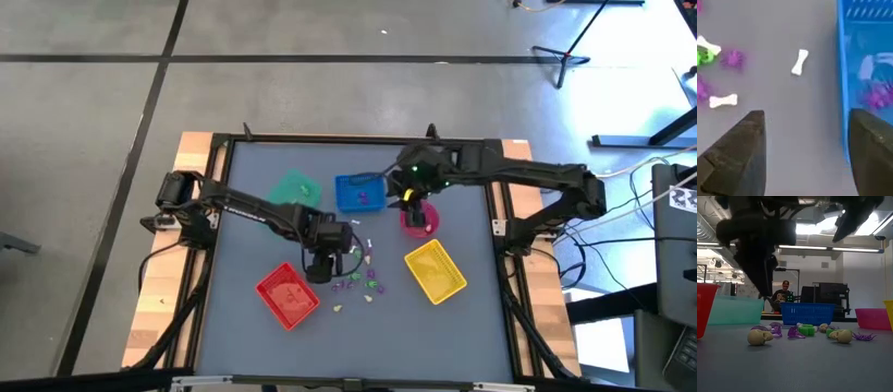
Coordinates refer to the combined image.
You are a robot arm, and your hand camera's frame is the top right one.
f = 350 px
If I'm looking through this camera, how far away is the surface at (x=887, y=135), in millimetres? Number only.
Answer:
87
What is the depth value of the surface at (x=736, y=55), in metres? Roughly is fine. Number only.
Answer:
0.32
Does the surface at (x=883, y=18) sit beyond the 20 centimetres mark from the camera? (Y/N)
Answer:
Y
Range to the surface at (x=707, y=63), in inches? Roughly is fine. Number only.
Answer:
13
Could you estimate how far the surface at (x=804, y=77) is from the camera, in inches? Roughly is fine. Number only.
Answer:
13
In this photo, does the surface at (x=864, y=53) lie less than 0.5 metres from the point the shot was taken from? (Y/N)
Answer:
Y
